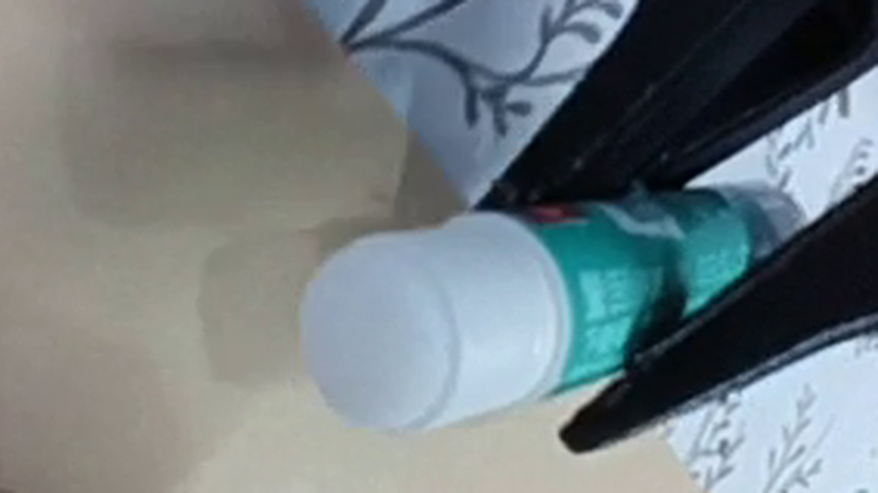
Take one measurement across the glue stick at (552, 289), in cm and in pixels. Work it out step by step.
Actual size ≈ 1.7 cm
Opposite edges: (534, 208), (574, 387)
Size in the image = √((574 - 534)² + (387 - 208)²) = 183 px
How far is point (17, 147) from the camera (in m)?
0.11
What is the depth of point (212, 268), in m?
0.12
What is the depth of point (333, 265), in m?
0.09
